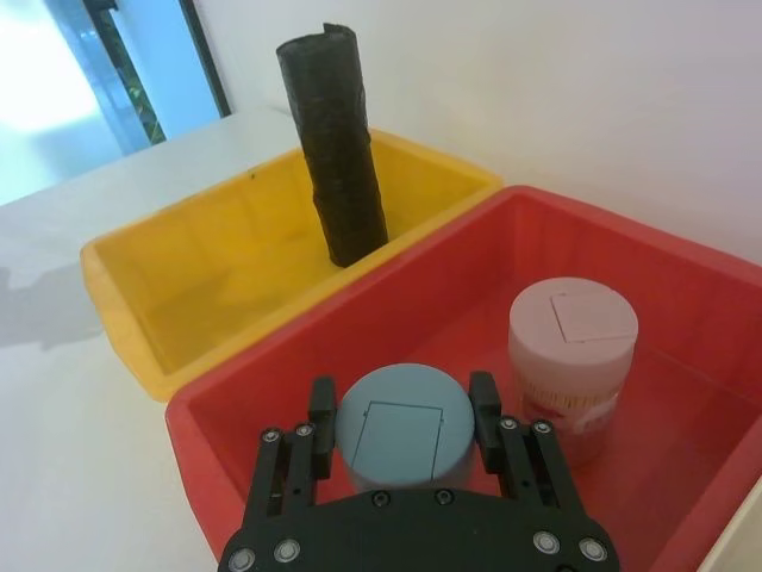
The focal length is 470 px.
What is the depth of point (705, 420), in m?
0.226
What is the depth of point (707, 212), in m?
0.280
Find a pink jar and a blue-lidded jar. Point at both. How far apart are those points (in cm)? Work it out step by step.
Pink jar: pixel (573, 356), depth ≈ 17.6 cm
Blue-lidded jar: pixel (389, 428), depth ≈ 16.4 cm
Offset in the image plane ≈ 7.3 cm
Depth offset = 17.6 − 16.4 = 1.2 cm
Distance = √(offset in the image plane² + depth offset²) = √(7.3² + 1.2²) = 7.4 cm
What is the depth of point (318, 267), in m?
0.370
